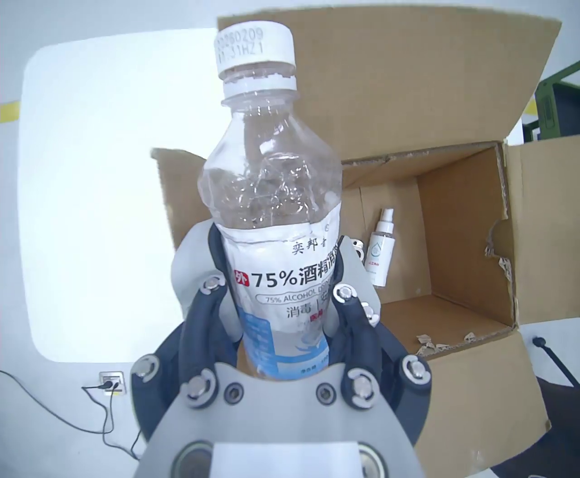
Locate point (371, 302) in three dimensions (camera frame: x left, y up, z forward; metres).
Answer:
(-0.038, -0.026, 0.091)

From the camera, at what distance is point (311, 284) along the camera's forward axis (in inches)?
3.74

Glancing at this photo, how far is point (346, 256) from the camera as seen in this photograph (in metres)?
0.112

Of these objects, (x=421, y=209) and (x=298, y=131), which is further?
(x=421, y=209)

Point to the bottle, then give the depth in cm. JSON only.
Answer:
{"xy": [272, 189], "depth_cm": 8.0}

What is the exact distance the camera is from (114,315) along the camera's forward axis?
1.223 ft

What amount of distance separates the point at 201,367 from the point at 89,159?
465 millimetres

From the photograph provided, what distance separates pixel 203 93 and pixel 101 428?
58.86 inches

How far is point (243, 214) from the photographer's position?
8.2cm

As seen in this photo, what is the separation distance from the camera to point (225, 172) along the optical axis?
0.081 meters

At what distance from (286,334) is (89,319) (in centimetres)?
45.0

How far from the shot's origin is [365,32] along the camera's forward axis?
5.98 inches

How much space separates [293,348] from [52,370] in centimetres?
150.1

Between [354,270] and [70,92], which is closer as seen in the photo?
[354,270]

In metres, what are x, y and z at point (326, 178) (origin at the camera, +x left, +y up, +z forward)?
(-0.018, 0.025, 0.087)

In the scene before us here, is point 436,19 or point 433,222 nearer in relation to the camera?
point 436,19

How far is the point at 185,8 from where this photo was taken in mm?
379

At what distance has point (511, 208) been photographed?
8.89 inches
